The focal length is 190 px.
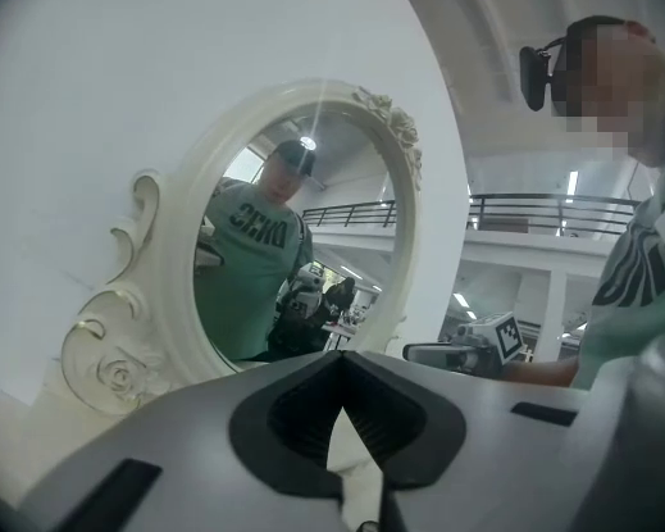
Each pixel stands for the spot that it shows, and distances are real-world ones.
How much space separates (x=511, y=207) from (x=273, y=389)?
4.293 meters

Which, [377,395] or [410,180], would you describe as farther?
[410,180]

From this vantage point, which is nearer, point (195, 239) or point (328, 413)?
point (328, 413)

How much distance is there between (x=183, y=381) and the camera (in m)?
0.202

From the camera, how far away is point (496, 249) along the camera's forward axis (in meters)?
2.388

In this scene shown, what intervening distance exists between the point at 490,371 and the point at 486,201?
4.075 meters

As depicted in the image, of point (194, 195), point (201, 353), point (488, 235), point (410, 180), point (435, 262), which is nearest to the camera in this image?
point (194, 195)

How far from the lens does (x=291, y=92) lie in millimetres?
219

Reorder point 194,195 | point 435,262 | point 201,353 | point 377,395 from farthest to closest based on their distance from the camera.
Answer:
point 435,262, point 201,353, point 194,195, point 377,395

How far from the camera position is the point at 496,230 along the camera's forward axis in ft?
8.916

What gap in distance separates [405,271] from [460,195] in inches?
29.20

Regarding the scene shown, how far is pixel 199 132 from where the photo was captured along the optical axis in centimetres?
17.3

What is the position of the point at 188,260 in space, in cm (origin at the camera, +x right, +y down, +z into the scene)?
(-15.9, -0.4, 19.0)

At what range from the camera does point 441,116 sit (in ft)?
2.061

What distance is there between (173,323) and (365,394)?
0.736 ft

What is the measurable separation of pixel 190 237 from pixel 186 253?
0.017 meters

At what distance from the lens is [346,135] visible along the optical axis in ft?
1.131

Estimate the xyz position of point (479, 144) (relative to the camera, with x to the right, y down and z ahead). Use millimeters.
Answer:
(3412, -2827, 3296)

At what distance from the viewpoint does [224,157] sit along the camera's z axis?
0.193m

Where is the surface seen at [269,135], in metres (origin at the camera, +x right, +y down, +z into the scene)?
(-0.092, -0.184, 0.237)

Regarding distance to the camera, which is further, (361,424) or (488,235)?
(488,235)

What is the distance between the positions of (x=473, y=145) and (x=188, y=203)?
547.7 centimetres

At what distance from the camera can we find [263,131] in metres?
0.219
